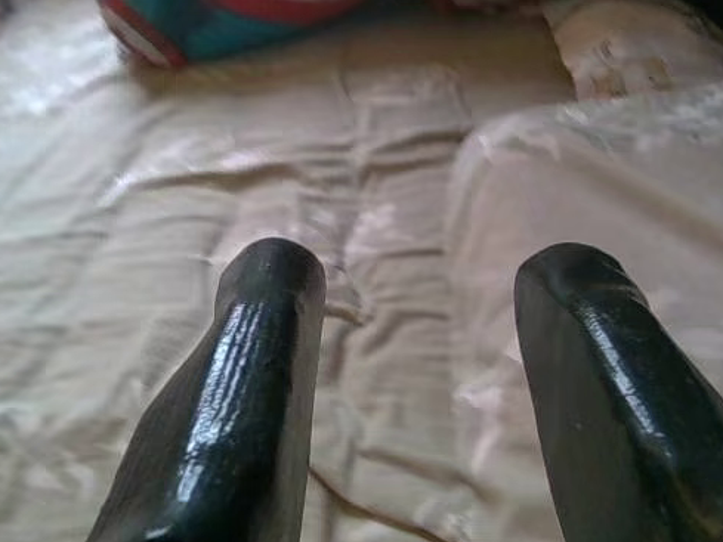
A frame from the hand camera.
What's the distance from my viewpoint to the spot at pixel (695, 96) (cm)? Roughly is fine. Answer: 51 centimeters
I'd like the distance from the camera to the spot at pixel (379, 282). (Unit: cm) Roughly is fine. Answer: 58 centimeters
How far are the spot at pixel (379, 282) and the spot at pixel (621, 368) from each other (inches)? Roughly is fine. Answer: 20 inches
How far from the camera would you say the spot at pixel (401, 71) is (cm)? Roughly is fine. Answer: 82 centimeters
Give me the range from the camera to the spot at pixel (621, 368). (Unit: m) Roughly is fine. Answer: 0.07 meters
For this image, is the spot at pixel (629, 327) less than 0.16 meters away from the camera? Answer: Yes
